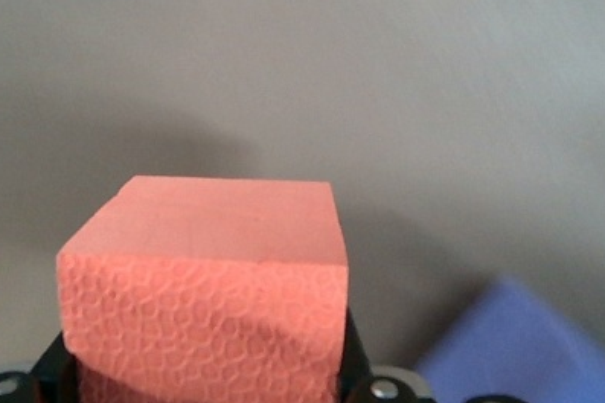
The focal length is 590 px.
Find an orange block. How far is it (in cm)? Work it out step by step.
Position in the image: (204, 287)
Opposite edges: (64, 332), (343, 332)
Apparent span = 343 − 64 = 279 px
Real span ≈ 5.6 cm
Distance = focal length × real span / apparent span = 590 × 5.6 / 279 = 11.8 cm
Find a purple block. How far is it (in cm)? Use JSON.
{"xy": [512, 345], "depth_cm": 21.1}
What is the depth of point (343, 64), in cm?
22.4
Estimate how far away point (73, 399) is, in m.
0.13
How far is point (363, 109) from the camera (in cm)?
22.7
